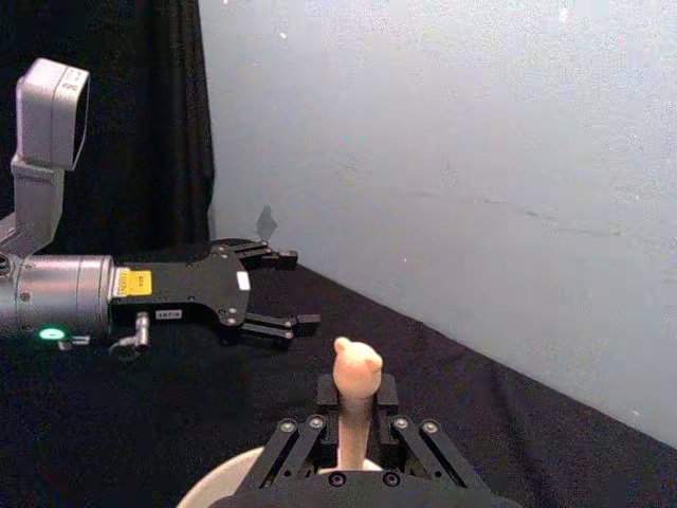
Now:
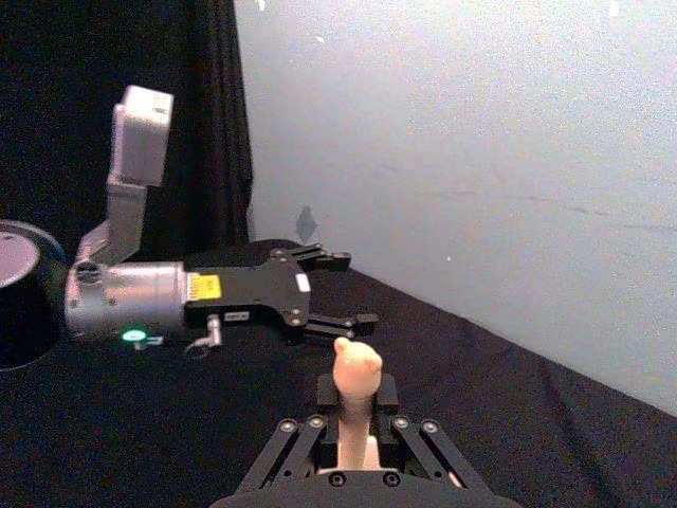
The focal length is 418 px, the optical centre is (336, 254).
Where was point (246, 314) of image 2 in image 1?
[179, 313]
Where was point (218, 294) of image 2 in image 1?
[149, 291]
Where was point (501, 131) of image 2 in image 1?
[457, 133]
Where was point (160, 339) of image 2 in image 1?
[87, 338]
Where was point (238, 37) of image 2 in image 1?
[202, 31]
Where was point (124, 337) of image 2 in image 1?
[41, 335]
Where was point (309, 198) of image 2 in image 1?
[271, 198]
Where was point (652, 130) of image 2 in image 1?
[597, 136]
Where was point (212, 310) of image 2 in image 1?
[141, 307]
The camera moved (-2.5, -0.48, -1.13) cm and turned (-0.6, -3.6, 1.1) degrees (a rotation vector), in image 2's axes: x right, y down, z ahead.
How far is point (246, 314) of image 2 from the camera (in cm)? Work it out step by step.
In image 1: (179, 313)
Lens distortion: small
Corrected for the turn = (179, 313) rotated by (0.6, 3.6, -1.1) degrees = (210, 310)
Disparity in x = 210 − 246 = -36 px
Pixels from centre = 210 − 336 = -126 px
Depth = (focal length × move right − pixels from centre × move ahead) ÷ disparity = (418 × (-2.5) − (-126) × (-1.13)) ÷ (-36) = (-1045 − 142.38) ÷ (-36) = -1187.38 ÷ (-36) = 33.0 cm
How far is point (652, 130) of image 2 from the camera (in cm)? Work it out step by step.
In image 1: (597, 136)
Lens distortion: small
Corrected for the turn = (597, 136) rotated by (0.6, 3.6, -1.1) degrees = (633, 121)
Disparity in x = 633 − 652 = -19 px
Pixels from centre = 633 − 336 = 297 px
Depth = (focal length × move right − pixels from centre × move ahead) ÷ disparity = (418 × (-2.5) − 297 × (-1.13)) ÷ (-19) = (-1045 − (-335.61)) ÷ (-19) = -709.39 ÷ (-19) = 37.3 cm
